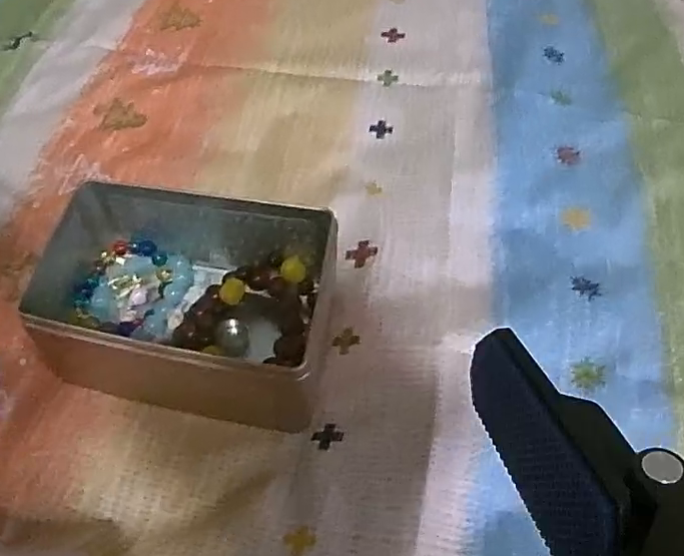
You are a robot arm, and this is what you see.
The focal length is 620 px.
Distance from camera: which is greater, the point at (332, 373) or the point at (676, 68)? Answer in a sentence.

From the camera's viewpoint, the farther of the point at (332, 373) and the point at (676, 68) is the point at (676, 68).

Distance from camera: which is greater, the point at (653, 272) or the point at (70, 10)? Answer in a sentence.

From the camera's viewpoint, the farther of the point at (653, 272) and the point at (70, 10) is the point at (70, 10).

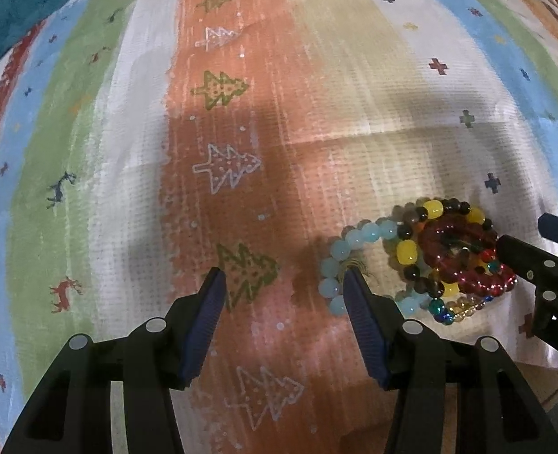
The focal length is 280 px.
Distance from camera: which is greater, the point at (296, 223) or the point at (165, 50)? Answer in a sentence.

From the camera's viewpoint, the farther of the point at (296, 223) and the point at (165, 50) is the point at (165, 50).

Distance from camera: which is greater, the point at (324, 344) or the point at (212, 138)? Answer in a sentence.

From the camera's viewpoint, the farther of the point at (324, 344) and the point at (212, 138) is the point at (212, 138).

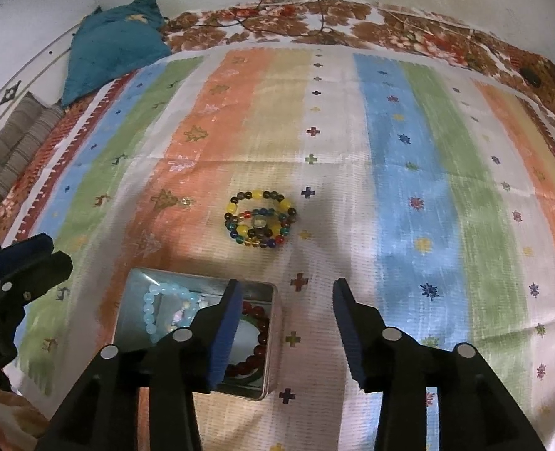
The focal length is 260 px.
Distance from camera: which is greater, the point at (301, 402) or the point at (200, 354)? Answer in a sentence.

From the camera's viewpoint, the farther of the point at (301, 402) and the point at (200, 354) is the point at (301, 402).

Distance from camera: which is greater, the point at (388, 90) or the point at (297, 197)? Answer in a sentence.

From the camera's viewpoint, the farther of the point at (388, 90) and the point at (297, 197) is the point at (388, 90).

